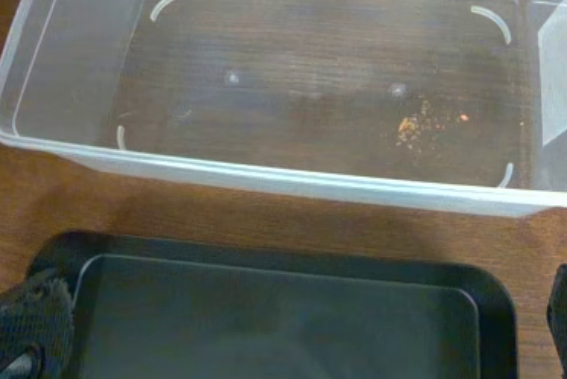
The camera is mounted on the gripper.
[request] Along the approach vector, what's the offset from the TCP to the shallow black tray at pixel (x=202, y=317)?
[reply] 14.6 centimeters
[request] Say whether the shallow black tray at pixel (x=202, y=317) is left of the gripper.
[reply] yes
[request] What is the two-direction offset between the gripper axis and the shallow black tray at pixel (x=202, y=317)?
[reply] left: 6.9 centimeters; down: 16.9 centimeters
